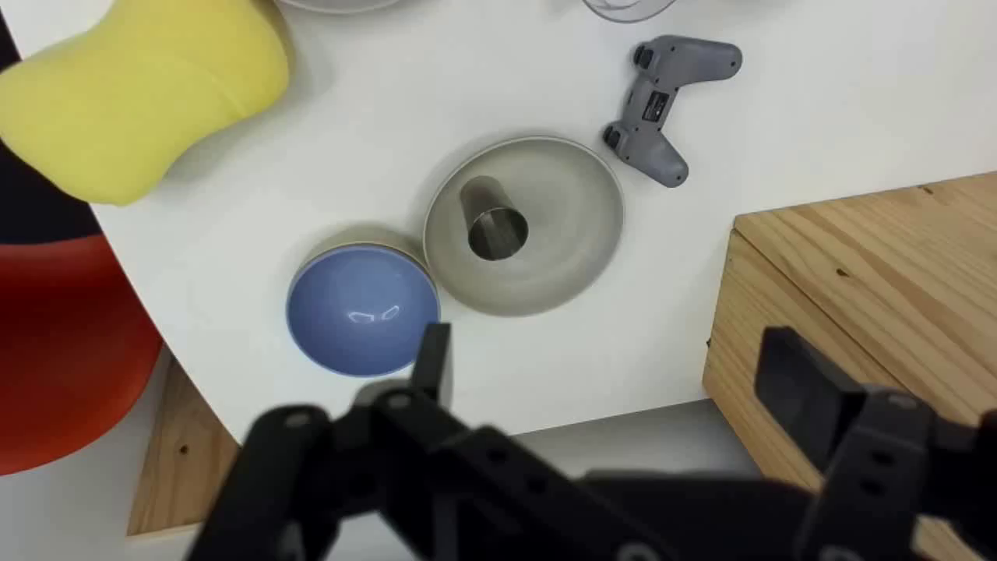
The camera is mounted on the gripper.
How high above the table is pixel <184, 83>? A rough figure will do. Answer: It's 3 in up.
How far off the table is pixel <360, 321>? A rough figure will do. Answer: It's 2 in up.
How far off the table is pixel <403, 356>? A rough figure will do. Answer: It's 4 in up.
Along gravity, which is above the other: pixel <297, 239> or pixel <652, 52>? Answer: It's pixel <652, 52>.
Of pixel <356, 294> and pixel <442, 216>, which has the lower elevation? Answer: It's pixel <442, 216>.
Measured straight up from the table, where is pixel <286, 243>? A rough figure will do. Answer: Its height is 0 in.
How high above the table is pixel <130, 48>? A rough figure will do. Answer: It's 3 in up.
